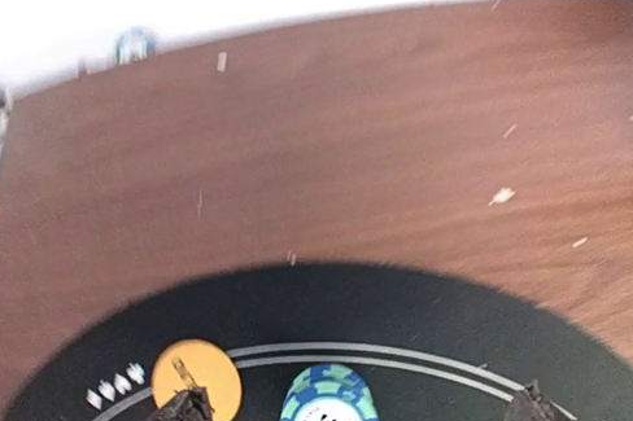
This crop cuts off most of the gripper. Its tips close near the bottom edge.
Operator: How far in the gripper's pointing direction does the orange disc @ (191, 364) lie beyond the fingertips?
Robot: 8 centimeters from the fingertips.
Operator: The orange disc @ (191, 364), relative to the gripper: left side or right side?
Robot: Left, I think.
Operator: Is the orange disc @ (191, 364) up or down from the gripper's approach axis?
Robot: Shift down.
